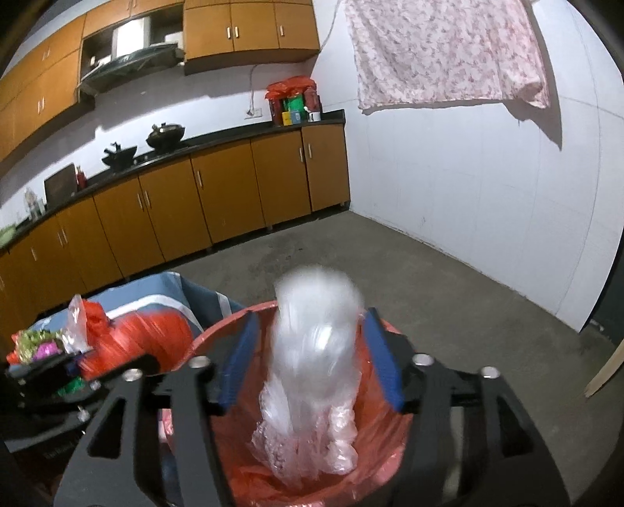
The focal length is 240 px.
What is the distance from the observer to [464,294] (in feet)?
3.08

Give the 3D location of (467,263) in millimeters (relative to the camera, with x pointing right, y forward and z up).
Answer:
(852, 1126, -50)

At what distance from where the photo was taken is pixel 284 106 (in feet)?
5.88

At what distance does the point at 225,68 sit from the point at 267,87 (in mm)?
443

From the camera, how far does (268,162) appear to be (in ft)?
5.11

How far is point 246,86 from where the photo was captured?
169.0 cm

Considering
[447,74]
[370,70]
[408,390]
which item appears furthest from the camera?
[370,70]

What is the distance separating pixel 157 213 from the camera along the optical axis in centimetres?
133.1

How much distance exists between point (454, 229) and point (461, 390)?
4.323 ft

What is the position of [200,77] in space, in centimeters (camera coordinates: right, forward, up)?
(-95.4, 147.3, 150.6)

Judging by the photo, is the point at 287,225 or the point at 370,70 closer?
the point at 370,70

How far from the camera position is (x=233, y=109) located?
5.702 feet

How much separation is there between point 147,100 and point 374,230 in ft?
7.04

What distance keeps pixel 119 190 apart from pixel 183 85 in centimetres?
107.0

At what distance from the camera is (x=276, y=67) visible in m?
1.72

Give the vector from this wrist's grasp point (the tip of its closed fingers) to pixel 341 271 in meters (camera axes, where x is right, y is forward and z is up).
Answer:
(0.152, 1.138, -0.055)

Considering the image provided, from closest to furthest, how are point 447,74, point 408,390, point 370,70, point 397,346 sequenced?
1. point 408,390
2. point 397,346
3. point 447,74
4. point 370,70

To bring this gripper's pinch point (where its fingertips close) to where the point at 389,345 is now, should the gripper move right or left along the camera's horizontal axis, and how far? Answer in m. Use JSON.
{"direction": "right", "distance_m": 0.029}

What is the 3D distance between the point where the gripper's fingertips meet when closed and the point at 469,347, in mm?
856

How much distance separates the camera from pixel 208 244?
159.2 centimetres

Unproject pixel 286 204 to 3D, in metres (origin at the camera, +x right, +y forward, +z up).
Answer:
(-0.190, 1.751, 0.369)

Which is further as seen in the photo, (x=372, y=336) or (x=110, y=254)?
(x=110, y=254)

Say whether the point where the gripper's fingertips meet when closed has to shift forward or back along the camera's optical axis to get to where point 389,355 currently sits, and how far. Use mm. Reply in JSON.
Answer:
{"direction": "back", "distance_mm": 49}

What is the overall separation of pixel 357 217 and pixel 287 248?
662mm

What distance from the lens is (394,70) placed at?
1.03 metres

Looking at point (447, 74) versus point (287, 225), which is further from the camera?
point (287, 225)

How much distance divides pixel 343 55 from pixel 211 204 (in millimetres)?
1466
